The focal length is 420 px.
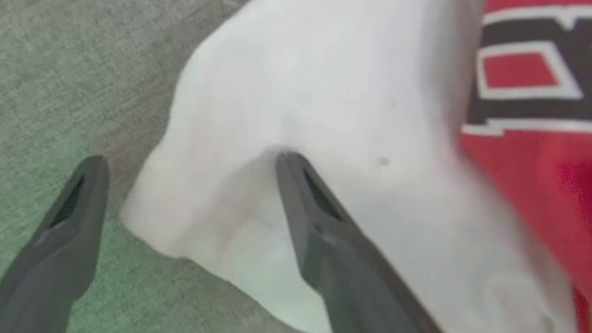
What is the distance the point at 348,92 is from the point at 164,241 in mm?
62

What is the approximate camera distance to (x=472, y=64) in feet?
0.407

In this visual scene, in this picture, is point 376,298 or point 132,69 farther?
point 132,69

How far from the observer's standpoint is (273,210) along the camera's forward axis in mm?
116

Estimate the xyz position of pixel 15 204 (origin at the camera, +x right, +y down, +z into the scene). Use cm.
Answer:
(-7.7, 1.2, 10.7)

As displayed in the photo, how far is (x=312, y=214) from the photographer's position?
0.280 ft

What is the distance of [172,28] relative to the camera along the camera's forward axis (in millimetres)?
113

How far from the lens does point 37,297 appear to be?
0.063 metres

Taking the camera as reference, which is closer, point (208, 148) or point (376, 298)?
point (376, 298)

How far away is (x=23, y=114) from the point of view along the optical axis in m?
0.104

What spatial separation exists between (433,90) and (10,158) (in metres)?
0.116

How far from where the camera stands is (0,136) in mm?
103

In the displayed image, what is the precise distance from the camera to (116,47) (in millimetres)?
109

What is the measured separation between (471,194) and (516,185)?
0.013 m

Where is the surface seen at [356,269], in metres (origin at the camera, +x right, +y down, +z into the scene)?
(0.009, 0.017, 0.077)

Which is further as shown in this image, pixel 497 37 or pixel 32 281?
pixel 497 37

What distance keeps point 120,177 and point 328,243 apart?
0.065 metres

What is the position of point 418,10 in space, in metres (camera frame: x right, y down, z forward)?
(0.032, -0.041, 0.118)

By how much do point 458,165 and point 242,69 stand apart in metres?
0.061

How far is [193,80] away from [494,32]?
71 mm

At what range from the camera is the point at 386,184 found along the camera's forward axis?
11.7cm
